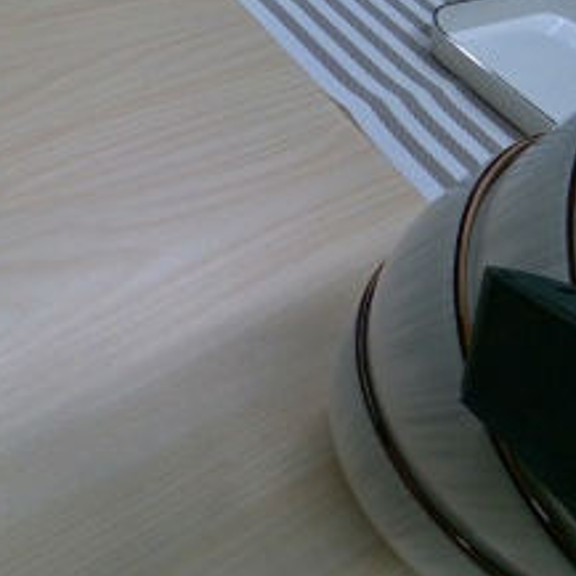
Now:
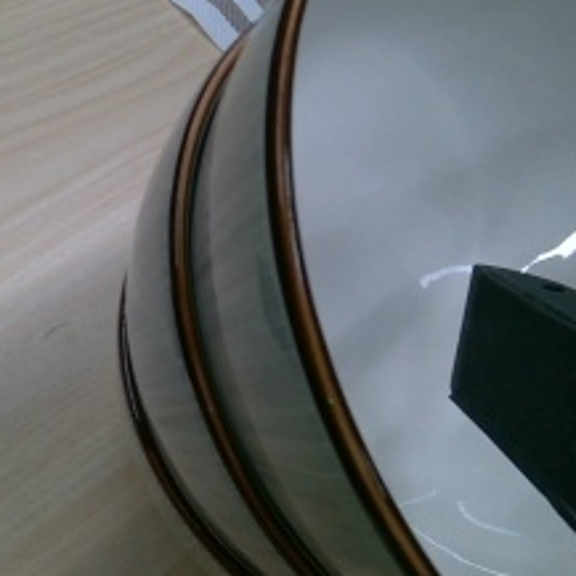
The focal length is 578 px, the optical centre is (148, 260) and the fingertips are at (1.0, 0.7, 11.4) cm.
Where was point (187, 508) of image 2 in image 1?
[421, 493]
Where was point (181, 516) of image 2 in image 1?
[416, 499]
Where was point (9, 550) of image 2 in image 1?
[212, 529]
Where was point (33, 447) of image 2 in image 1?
[227, 451]
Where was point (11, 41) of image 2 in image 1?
[199, 118]
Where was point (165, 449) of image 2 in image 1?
[402, 447]
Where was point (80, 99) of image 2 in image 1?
[257, 172]
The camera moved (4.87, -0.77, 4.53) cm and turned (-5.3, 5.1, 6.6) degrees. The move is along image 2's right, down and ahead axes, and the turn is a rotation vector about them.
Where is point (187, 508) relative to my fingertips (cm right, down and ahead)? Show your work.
Match in image 1: (421, 493)
Lens distortion: small
With the camera's turn undone = (421, 493) rotated by (5.3, -5.1, -6.6) degrees = (374, 398)
Shift in x = 374 - 187 = 187 px
Pixels from centre = 374 - 148 = 226 px
Depth = (focal length * move right - pixels from centre * move ahead) / shift = (578 * 4.87 - 226 * 4.53) / 187 = (2814.86 - 1023.78) / 187 = 1791.08 / 187 = 9.6 cm
Right of the camera = (x - centre x) * depth / focal length = (187 - 148) * 9.6 / 578 = 0.6 cm
Down from the camera = (y - centre y) * depth / focal length = (508 - 260) * 9.6 / 578 = 4.1 cm
Offset = (right, down, depth) - fingertips = (0.6, 4.1, 9.6) - (1.0, 0.7, 11.4) = (-0.4, 3.4, -1.8) cm
Between the fingers? no
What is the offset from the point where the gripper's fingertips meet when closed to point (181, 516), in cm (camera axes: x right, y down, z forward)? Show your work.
Match in image 1: (416, 499)
Lens distortion: small
With the camera's turn undone = (416, 499) rotated by (5.3, -5.1, -6.6) degrees = (370, 404)
Shift in x = 370 - 181 = 189 px
Pixels from centre = 370 - 148 = 222 px
Depth = (focal length * move right - pixels from centre * move ahead) / shift = (578 * 4.87 - 222 * 4.53) / 189 = (2814.86 - 1005.66) / 189 = 1809.2 / 189 = 9.6 cm
Right of the camera = (x - centre x) * depth / focal length = (181 - 148) * 9.6 / 578 = 0.5 cm
Down from the camera = (y - centre y) * depth / focal length = (516 - 260) * 9.6 / 578 = 4.3 cm
Offset = (right, down, depth) - fingertips = (0.5, 4.3, 9.6) - (1.0, 0.7, 11.4) = (-0.5, 3.6, -1.8) cm
Between the fingers? no
